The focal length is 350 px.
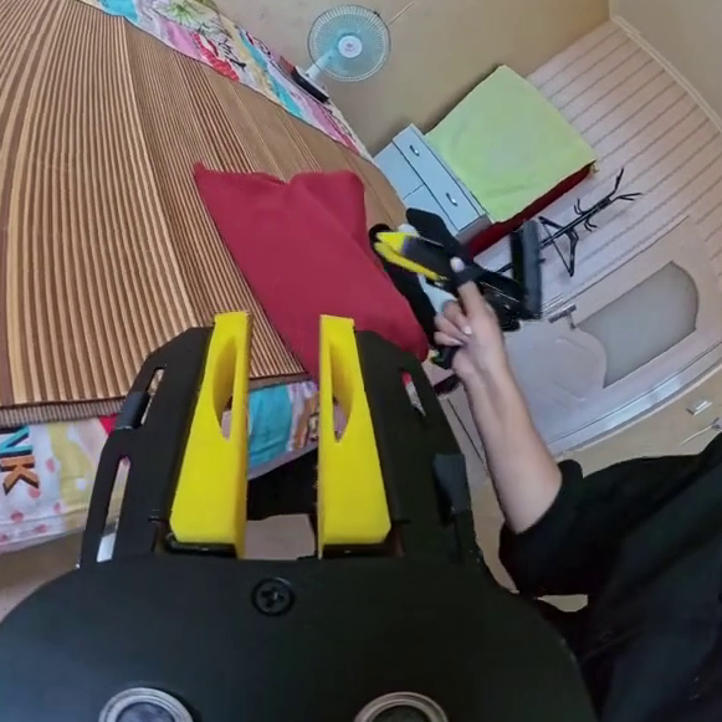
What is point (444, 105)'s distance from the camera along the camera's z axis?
229.3cm

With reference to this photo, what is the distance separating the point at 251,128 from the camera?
627 millimetres

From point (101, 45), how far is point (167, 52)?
0.24 metres

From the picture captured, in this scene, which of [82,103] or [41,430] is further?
[82,103]

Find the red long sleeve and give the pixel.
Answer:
[305,249]

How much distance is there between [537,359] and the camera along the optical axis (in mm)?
2458

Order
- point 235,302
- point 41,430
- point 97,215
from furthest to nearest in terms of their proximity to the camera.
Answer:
point 235,302 > point 97,215 > point 41,430

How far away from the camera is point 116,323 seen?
0.22 meters

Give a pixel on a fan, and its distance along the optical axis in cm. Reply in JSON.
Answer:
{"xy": [346, 44], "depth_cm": 119.3}

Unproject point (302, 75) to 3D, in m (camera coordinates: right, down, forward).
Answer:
(-0.217, -1.359, 1.314)

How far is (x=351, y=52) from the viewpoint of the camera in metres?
1.23

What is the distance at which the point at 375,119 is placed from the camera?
2.17 meters

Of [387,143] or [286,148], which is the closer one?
[286,148]

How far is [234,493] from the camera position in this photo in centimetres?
6.8

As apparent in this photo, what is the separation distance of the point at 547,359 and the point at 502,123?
1.73 meters

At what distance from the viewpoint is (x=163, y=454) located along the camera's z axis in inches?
2.70

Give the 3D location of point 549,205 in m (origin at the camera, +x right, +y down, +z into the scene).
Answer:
(1.482, -1.108, 2.341)

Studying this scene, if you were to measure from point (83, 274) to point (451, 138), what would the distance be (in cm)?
280.6

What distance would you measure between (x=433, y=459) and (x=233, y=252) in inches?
14.53
